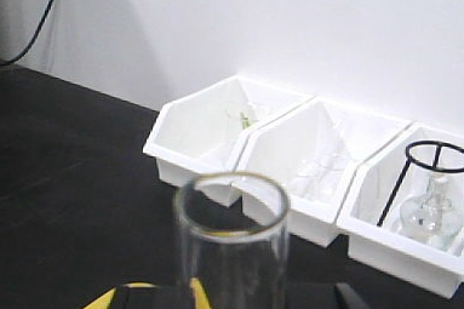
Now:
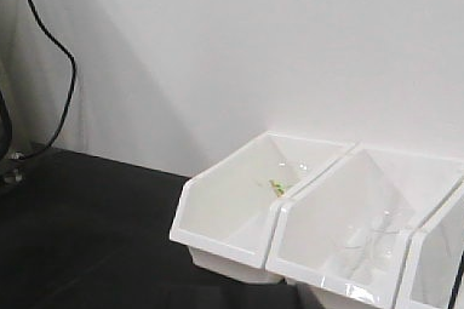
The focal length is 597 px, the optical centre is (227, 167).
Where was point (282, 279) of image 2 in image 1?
[242, 195]
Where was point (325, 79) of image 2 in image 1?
[297, 35]
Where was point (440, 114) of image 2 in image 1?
[389, 79]
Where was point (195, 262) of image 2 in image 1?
[162, 177]
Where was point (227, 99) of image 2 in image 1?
[203, 41]
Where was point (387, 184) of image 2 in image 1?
[334, 134]
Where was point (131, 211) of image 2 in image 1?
[97, 129]
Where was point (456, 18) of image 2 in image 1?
out of view
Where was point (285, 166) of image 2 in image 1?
[247, 108]
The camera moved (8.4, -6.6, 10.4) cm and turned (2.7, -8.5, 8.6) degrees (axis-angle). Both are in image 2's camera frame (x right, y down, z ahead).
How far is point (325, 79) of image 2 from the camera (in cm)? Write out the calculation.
Match in image 1: (297, 35)
Lens distortion: small
Corrected for the turn = (297, 35) rotated by (-2.7, 8.5, -8.6) degrees = (369, 45)
Shift in x = 369 − 325 = 44 px
Pixels from centre = 369 − 227 = 142 px
Depth = (focal length × move right − pixels from centre × move ahead) ÷ shift = (597 × 8.4 − 142 × 10.4) ÷ 44 = (5014.8 − 1476.8) ÷ 44 = 3538 ÷ 44 = 80.4 cm
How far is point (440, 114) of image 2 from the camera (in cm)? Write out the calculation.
Match in image 1: (389, 79)
Lens distortion: small
Corrected for the turn = (389, 79) rotated by (-2.7, 8.5, -8.6) degrees = (473, 73)
Shift in y = 73 − 114 = -41 px
Pixels from centre = 73 − 167 = -94 px
Depth = (focal length × move down − pixels from centre × move ahead) ÷ shift = (597 × (-6.6) − (-94) × 10.4) ÷ (-41) = (-3940.2 − (-977.6)) ÷ (-41) = -2962.6 ÷ (-41) = 72.3 cm
